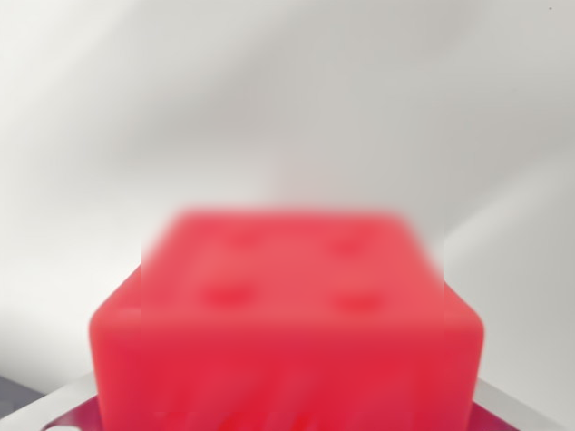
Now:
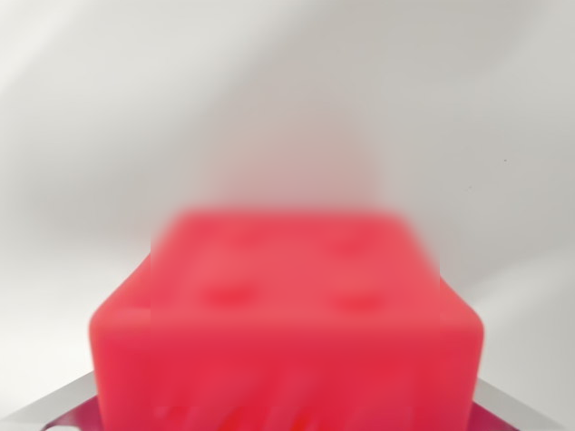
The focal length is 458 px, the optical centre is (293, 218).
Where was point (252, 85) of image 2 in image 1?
[262, 85]
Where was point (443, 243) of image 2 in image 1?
[406, 205]
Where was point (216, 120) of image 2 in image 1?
[235, 111]
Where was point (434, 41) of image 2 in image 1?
[395, 53]
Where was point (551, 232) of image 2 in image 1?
[487, 196]
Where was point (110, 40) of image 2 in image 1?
[158, 52]
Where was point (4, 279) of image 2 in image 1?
[72, 233]
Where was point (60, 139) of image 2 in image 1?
[118, 125]
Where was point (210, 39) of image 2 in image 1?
[231, 51]
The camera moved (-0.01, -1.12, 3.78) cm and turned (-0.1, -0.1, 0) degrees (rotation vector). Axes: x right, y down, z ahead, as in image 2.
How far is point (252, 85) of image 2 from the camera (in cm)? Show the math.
Match in image 1: (262, 85)
Lens distortion: small
With the camera's turn undone = (262, 85) rotated by (0.1, 0.1, 0) degrees = (263, 84)
Parallax in x = 263 - 252 = 11 px
Pixels from centre = 263 - 293 = -30 px
Depth = (focal length * move right - pixels from centre * move ahead) / parallax = (458 * (-0.01) - (-30) * 3.78) / 11 = (-4.58 - (-113.4)) / 11 = 108.82 / 11 = 9.9 cm
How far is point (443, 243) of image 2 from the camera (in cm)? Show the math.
Match in image 1: (406, 205)
Lens distortion: small
With the camera's turn undone = (406, 205) rotated by (0.1, 0.1, 0) degrees = (407, 204)
Parallax in y = 204 - 243 = -39 px
Pixels from centre = 204 - 218 = -14 px
Depth = (focal length * move down - pixels from centre * move ahead) / parallax = (458 * (-1.12) - (-14) * 3.78) / (-39) = (-512.96 - (-52.92)) / (-39) = -460.04 / (-39) = 11.8 cm
